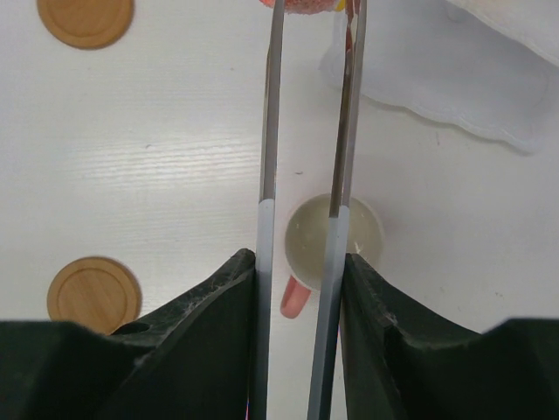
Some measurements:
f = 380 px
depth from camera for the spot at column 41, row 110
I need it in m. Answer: 0.392 meters from the camera.
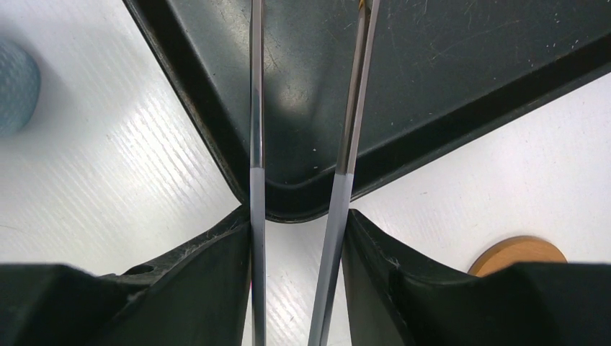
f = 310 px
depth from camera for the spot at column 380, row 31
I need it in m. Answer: 0.183 meters from the camera.
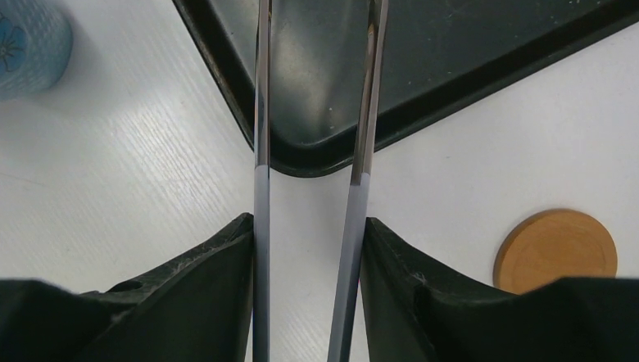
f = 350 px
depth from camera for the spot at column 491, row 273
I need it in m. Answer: 0.255 meters from the camera.
